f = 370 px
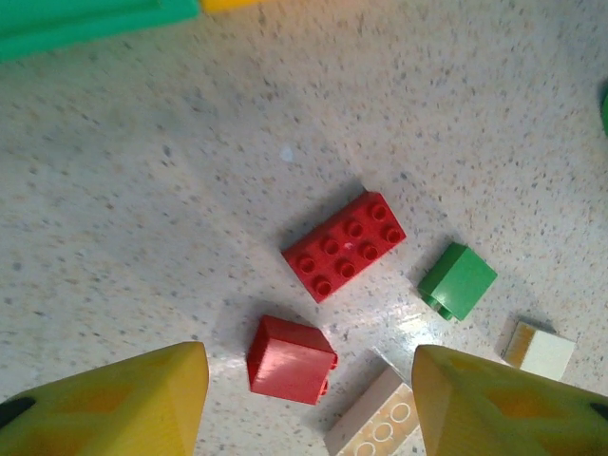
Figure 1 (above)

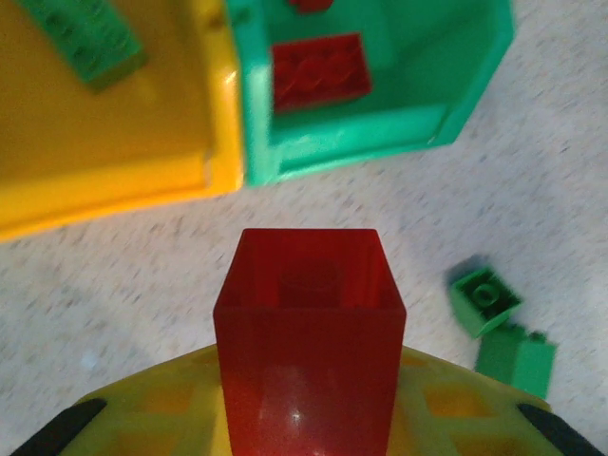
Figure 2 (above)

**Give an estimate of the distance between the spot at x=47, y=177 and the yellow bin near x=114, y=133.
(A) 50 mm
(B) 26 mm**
A

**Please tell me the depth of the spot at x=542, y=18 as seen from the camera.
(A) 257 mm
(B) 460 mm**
A

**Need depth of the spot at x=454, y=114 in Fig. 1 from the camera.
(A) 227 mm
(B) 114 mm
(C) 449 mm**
A

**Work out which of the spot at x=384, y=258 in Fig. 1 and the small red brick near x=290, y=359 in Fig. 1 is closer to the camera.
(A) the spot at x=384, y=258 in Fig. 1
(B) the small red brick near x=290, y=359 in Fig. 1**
B

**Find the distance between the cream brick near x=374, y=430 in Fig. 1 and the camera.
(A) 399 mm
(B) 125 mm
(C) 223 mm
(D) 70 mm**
C

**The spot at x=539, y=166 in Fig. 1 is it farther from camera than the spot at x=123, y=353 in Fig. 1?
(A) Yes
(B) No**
A

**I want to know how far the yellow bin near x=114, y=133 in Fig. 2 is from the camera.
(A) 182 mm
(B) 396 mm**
A

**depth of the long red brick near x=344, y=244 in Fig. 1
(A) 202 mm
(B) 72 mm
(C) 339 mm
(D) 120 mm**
A

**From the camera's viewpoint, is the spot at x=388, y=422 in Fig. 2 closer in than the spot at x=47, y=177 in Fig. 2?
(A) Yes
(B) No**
A

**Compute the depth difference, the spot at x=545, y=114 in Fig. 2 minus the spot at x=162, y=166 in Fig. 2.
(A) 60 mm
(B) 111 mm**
B

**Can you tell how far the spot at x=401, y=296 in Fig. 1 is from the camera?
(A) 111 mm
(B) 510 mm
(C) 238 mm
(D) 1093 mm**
C

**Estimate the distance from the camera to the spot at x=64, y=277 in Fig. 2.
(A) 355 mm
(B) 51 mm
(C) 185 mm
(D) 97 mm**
C

